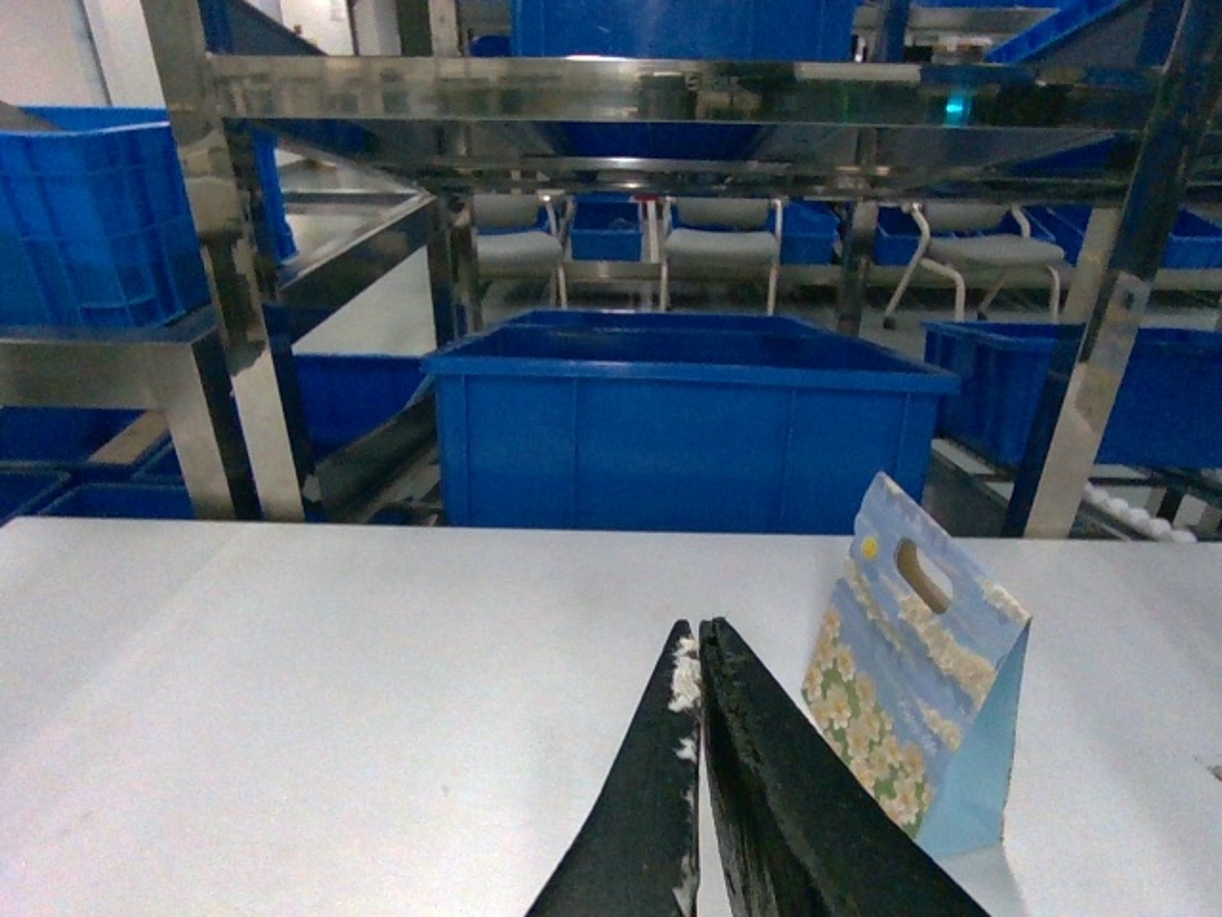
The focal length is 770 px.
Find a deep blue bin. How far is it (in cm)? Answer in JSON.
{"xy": [579, 421], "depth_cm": 69.0}
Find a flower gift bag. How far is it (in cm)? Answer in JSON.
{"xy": [913, 677], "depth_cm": 36.7}
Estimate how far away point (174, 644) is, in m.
0.518
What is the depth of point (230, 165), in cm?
53.3
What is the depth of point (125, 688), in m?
0.480
